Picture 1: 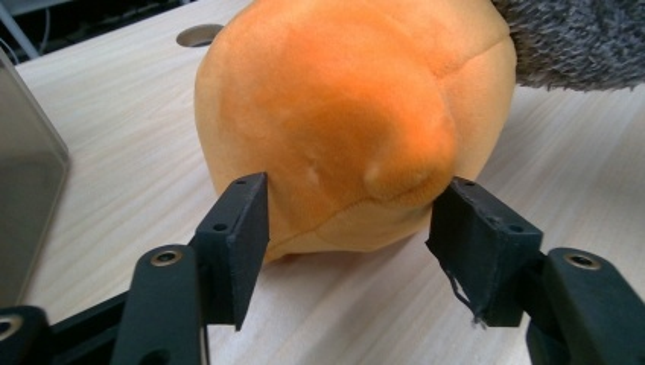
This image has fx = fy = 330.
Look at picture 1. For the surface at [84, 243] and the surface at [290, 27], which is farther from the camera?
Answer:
the surface at [84, 243]
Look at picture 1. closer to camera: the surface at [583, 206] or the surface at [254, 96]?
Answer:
the surface at [254, 96]
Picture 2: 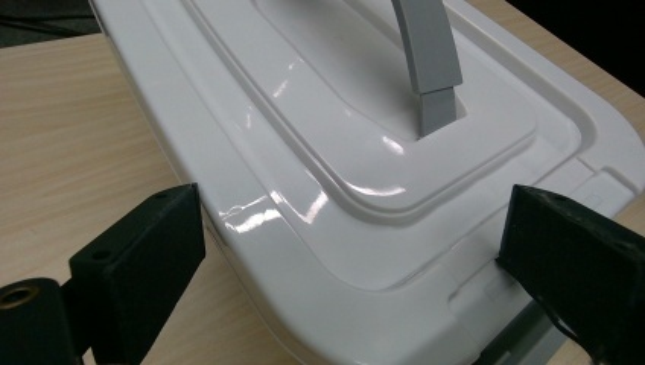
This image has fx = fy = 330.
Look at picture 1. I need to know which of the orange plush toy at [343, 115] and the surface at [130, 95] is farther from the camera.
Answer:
the surface at [130, 95]
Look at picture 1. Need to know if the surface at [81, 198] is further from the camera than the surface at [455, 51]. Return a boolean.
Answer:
true
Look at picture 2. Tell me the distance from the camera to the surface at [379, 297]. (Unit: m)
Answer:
about 0.088 metres
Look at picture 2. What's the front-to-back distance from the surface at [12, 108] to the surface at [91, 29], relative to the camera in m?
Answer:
about 1.031 metres
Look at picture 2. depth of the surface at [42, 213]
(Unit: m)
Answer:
about 0.219 metres
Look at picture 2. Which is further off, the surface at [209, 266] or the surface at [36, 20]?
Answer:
the surface at [36, 20]
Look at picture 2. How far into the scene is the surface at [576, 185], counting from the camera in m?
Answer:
about 0.133 metres
